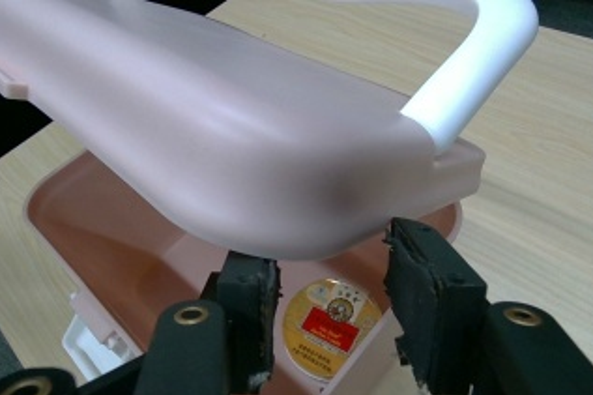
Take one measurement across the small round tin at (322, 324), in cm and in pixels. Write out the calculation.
Actual size ~ 6.7 cm
Edge pixels: (294, 362), (353, 284)
Apparent size = sqrt((353 - 294)**2 + (362 - 284)**2) = 98 px
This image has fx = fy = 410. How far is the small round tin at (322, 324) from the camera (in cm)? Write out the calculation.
Distance from the camera = focal length * actual size / apparent size = 410 * 6.7 / 98 = 28.0 cm
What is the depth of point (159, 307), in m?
0.324
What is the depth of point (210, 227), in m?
0.082
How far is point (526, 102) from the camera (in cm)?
39.4
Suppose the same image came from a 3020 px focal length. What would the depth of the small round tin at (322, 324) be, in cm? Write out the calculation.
Distance from the camera = focal length * actual size / apparent size = 3020 * 6.7 / 98 = 206.5 cm
